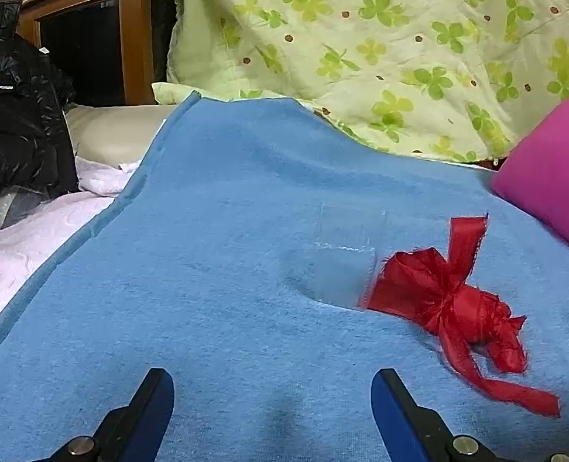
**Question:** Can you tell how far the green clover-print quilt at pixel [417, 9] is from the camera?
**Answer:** Approximately 30.5 inches.

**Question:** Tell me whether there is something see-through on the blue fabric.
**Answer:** Yes, a clear container is on the blue fabric.

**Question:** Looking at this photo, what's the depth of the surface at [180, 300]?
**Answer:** Roughly 10.9 inches.

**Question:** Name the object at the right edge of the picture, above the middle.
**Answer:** magenta cushion

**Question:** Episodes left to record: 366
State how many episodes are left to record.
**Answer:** There are 366 episodes left to record.

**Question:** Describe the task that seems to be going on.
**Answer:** picking up or placing objects

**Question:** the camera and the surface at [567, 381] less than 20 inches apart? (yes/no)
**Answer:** Yes

